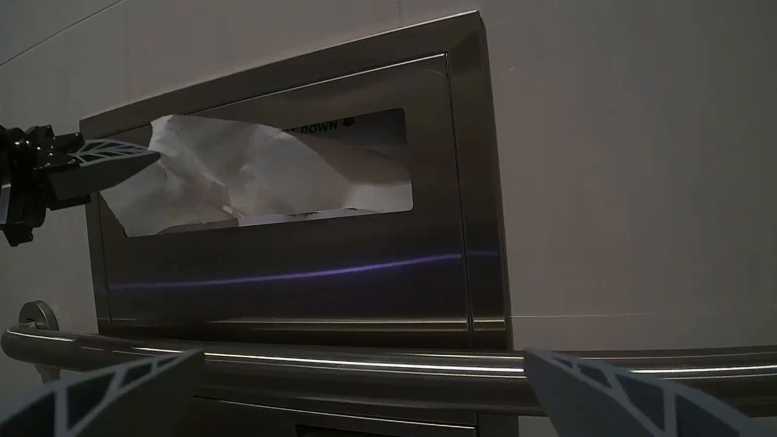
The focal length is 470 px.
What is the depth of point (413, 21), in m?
0.348
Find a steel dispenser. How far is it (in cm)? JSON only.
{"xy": [304, 276], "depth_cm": 39.5}
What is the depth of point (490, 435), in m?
0.327
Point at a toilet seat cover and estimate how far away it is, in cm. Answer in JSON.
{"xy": [236, 175], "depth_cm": 40.8}
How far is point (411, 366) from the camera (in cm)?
29.5
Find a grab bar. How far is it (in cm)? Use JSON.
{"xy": [425, 367], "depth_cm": 29.0}
